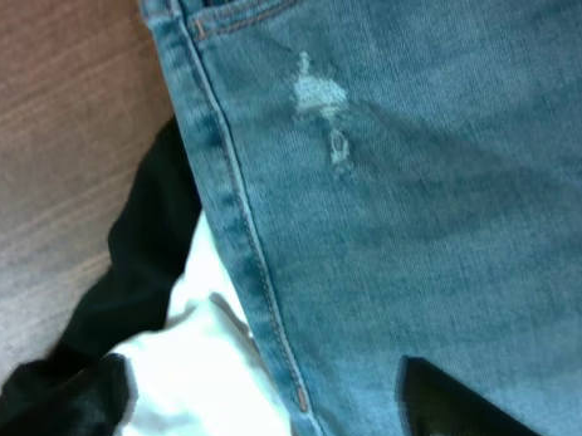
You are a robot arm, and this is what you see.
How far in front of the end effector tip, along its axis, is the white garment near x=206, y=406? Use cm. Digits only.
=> 4.5
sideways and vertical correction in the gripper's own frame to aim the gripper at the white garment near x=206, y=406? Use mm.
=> left 23; down 62
